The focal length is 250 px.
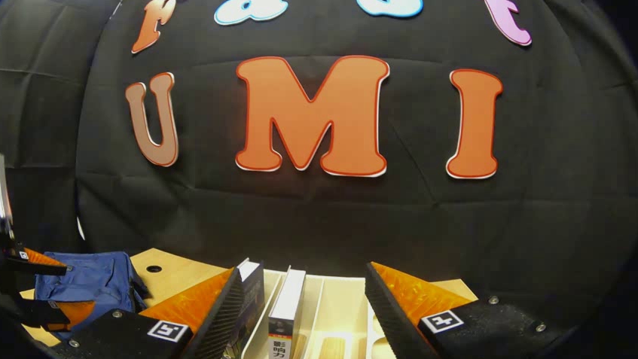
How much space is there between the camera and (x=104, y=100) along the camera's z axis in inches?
22.74

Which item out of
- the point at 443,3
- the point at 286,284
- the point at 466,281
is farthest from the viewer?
the point at 466,281

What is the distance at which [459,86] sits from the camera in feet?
1.467

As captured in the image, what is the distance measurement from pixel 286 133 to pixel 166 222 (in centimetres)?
56.4

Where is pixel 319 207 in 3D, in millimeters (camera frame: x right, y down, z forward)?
(1, 78, 590)

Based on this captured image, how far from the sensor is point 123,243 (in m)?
0.731

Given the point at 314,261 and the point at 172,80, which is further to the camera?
the point at 314,261

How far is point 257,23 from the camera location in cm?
48.6

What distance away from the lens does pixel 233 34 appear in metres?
0.498

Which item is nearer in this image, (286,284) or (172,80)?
(286,284)

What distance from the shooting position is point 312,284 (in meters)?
0.404

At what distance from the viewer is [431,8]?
414 mm

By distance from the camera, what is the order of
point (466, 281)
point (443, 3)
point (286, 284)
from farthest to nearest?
1. point (466, 281)
2. point (443, 3)
3. point (286, 284)

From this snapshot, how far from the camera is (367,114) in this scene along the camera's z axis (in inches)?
19.60

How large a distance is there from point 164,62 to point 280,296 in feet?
2.457

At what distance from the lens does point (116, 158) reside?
24.67 inches

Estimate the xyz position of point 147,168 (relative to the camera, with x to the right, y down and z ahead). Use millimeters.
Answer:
(-563, -29, 650)

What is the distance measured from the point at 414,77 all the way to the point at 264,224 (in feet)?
1.843

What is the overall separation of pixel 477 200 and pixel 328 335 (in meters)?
0.497

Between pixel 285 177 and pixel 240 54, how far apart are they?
373 millimetres

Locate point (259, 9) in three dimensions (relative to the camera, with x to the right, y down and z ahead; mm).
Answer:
(-146, -517, 480)

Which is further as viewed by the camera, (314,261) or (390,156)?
(314,261)

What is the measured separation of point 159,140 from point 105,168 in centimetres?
33.8
